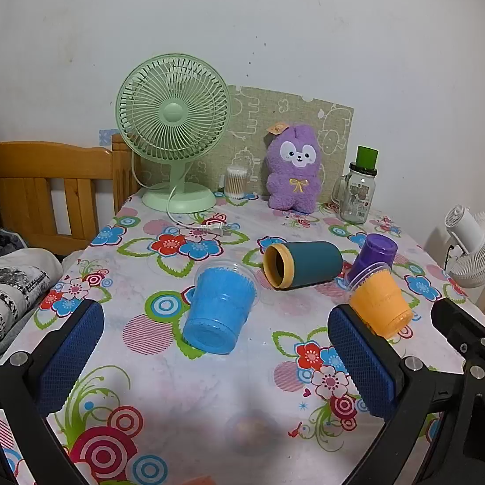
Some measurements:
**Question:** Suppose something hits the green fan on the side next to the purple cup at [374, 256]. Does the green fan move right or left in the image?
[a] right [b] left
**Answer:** b

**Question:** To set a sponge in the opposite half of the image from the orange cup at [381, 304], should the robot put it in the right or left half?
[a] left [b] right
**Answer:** a

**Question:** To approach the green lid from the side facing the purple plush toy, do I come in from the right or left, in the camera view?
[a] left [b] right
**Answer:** a

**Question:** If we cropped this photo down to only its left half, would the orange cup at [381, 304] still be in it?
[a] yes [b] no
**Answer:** b

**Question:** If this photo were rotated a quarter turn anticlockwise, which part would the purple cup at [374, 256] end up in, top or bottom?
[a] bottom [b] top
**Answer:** b

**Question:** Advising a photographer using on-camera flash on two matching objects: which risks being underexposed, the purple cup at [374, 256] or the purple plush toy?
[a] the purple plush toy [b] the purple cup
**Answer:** a

